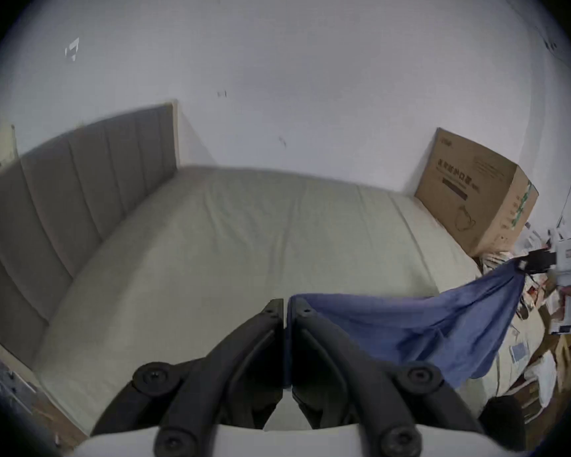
Q1. Determine whether point (324, 107) or point (348, 229) is closer to the camera.
A1. point (348, 229)

Q2. Between point (182, 167) and point (121, 240), which is nearer the lens?
A2. point (121, 240)

Q3. What depth does the camera see point (210, 138) at? A rough figure will do.
A3. around 0.87 m

Q4. I'd like the distance from the camera to point (190, 170). A rough figure will do.
A4. around 0.87 m

Q5. Give me the range from the camera to point (247, 185). A rough figure will do.
A5. around 0.79 m

